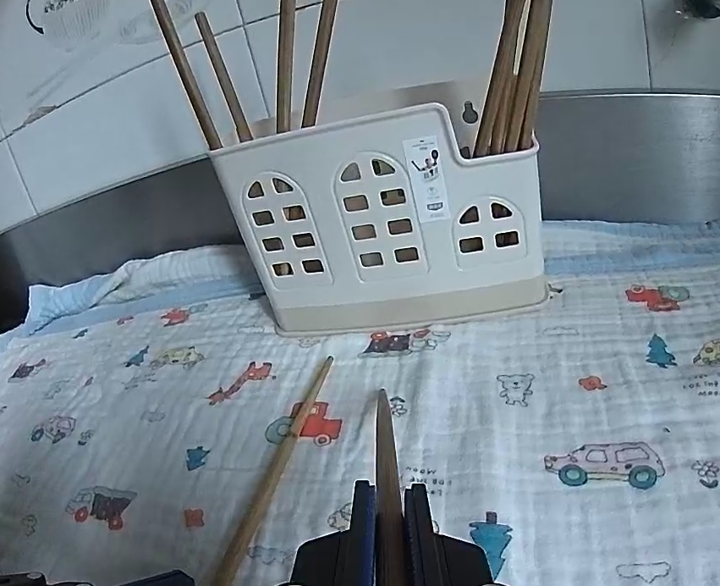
depth reading for pixel column 36, row 16 (millimeters)	413
distance from camera to pixel column 343, row 290 (millimeters)	337
pixel column 436, row 318-pixel column 376, row 79 closer to camera	pixel column 436, row 318
